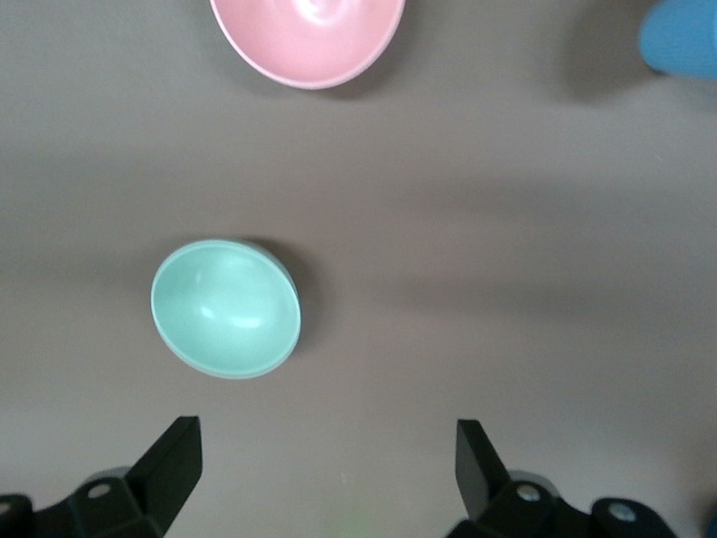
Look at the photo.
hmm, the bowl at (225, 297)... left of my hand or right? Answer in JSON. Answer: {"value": "left"}
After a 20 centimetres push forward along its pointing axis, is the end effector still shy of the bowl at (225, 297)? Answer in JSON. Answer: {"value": true}
